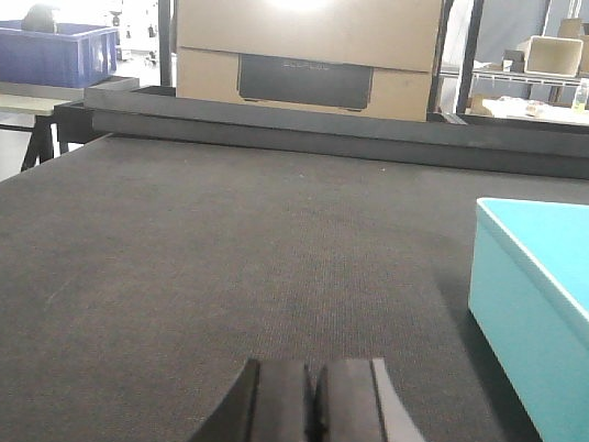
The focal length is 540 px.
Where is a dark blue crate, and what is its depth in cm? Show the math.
Position in the image: (47, 52)
Edge pixels: (43, 85), (47, 32)
Size in pixels = √((47 - 43)² + (85 - 32)²) = 53 px
True size ≈ 14.4 cm
Depth = focal length × true size / size in pixels = 540 × 14.4 / 53 = 146.7 cm
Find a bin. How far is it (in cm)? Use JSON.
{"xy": [564, 331], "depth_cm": 30.5}
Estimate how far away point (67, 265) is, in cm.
50.8
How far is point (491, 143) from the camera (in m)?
0.97
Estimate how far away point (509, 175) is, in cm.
97.2
